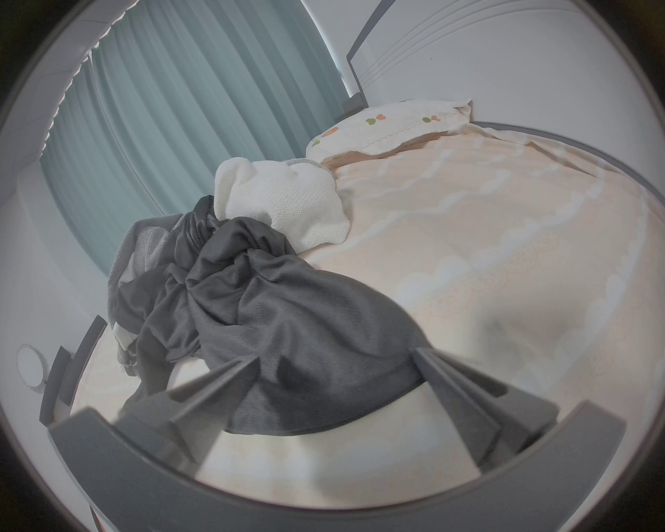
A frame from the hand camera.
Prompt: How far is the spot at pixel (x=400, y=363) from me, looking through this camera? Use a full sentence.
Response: From the viewpoint of this photo, the spot at pixel (x=400, y=363) is 77 millimetres away.

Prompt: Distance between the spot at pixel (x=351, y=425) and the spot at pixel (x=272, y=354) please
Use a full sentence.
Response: The direct distance between the spot at pixel (x=351, y=425) and the spot at pixel (x=272, y=354) works out to 58 millimetres.

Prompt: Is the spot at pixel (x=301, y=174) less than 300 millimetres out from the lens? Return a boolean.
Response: True

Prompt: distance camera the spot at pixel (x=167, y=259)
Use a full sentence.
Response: The spot at pixel (x=167, y=259) sits 185 millimetres from the camera.

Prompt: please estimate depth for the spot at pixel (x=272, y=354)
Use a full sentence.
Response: The spot at pixel (x=272, y=354) lies at roughly 96 millimetres from the camera.

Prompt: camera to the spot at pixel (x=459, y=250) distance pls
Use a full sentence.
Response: The range from the camera to the spot at pixel (x=459, y=250) is 110 millimetres.

